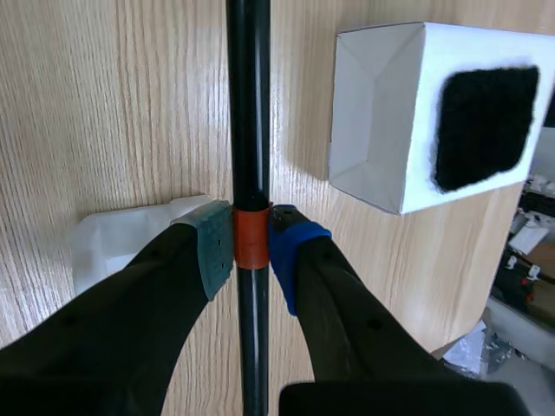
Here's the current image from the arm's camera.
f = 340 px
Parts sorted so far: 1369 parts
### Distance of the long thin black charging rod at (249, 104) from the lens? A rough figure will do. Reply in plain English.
The camera is 9 cm from the long thin black charging rod at (249, 104).

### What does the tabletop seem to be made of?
It seems to be made of light-coloured wood or a wood-look laminate.

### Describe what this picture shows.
A view from above a table shows two dark gripper fingers closed around a black rod with an orange-red band, with a white box bearing a fuzzy black patch nearby.

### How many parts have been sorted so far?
1369 parts

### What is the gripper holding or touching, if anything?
A black rod, at its orange-red band

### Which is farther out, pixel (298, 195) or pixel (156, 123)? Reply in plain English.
My answer is pixel (298, 195).

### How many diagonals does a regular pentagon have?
Five diagonals

